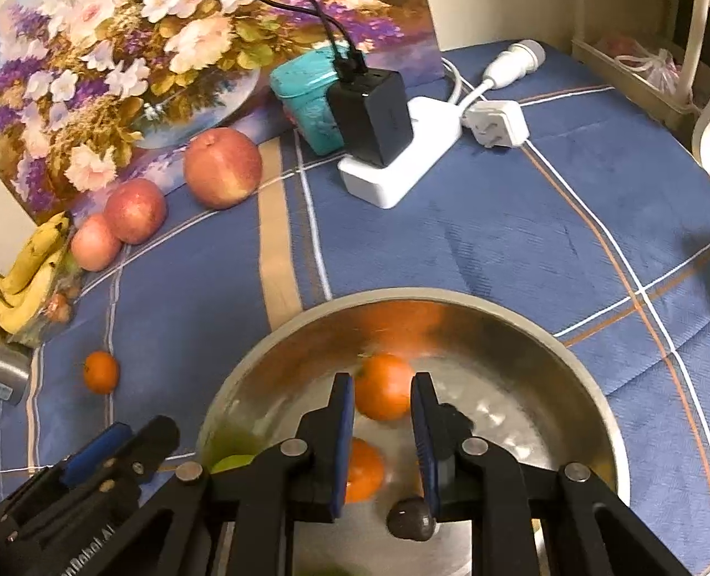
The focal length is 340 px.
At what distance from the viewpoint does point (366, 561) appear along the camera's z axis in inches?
5.65

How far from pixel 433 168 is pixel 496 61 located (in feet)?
0.575

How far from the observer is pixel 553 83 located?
0.288m

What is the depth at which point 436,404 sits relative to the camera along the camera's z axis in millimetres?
89

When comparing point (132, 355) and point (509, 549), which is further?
point (132, 355)

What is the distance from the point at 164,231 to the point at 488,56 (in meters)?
0.448

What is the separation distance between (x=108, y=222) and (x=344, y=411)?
36.7 centimetres

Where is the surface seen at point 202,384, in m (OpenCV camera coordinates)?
(-0.112, 0.069, 0.223)

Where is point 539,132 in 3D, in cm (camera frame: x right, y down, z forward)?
(16.6, -14.5, 25.4)

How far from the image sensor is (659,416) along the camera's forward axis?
0.421ft

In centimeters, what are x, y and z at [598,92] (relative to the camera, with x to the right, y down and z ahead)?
(27.4, -23.0, 26.7)

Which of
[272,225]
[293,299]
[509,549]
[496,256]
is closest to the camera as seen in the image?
[509,549]

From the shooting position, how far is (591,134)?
238mm

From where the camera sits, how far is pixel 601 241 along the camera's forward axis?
0.622ft

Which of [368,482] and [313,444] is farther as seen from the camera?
[368,482]

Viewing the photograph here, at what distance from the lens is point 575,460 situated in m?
0.130

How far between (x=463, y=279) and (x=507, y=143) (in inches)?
5.05

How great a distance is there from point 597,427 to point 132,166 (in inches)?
19.14

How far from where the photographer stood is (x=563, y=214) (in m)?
0.208

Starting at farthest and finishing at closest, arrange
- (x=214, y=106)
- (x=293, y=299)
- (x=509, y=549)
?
(x=214, y=106) → (x=293, y=299) → (x=509, y=549)

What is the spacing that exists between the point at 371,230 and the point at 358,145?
6.4cm

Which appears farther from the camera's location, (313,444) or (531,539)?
(313,444)

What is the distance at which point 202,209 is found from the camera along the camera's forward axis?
1.063 ft
